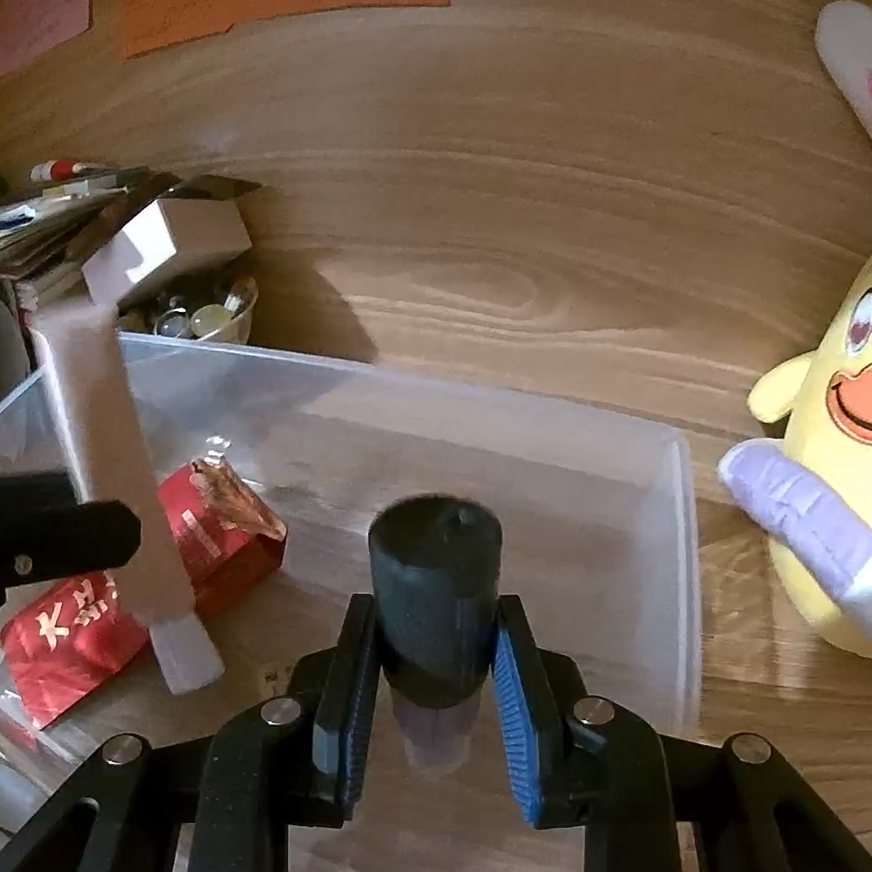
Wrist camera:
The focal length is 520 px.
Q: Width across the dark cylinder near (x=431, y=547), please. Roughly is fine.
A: About 2 centimetres across.
